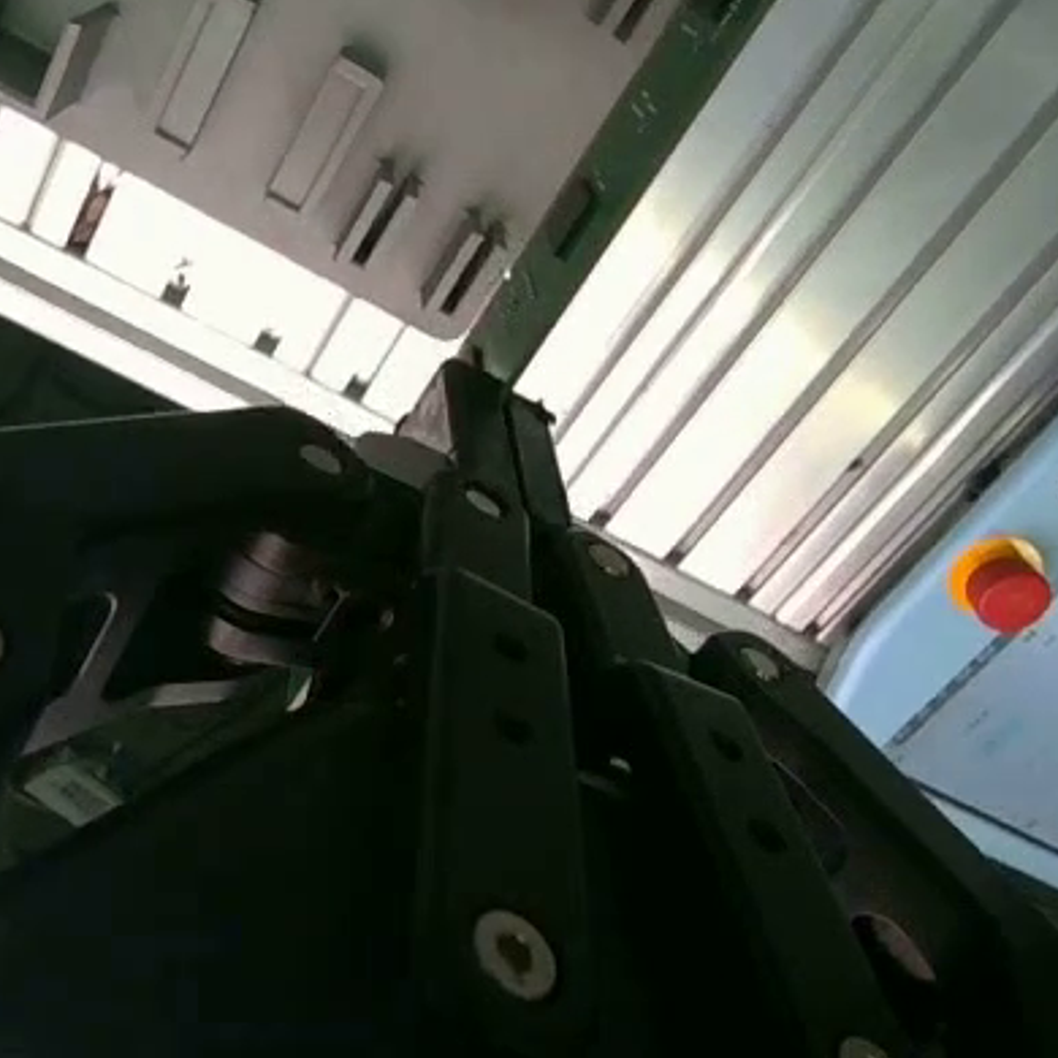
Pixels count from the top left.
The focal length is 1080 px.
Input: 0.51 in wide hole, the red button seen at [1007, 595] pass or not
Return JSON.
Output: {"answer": false}
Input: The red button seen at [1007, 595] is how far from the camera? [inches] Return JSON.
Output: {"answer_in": 16.4}
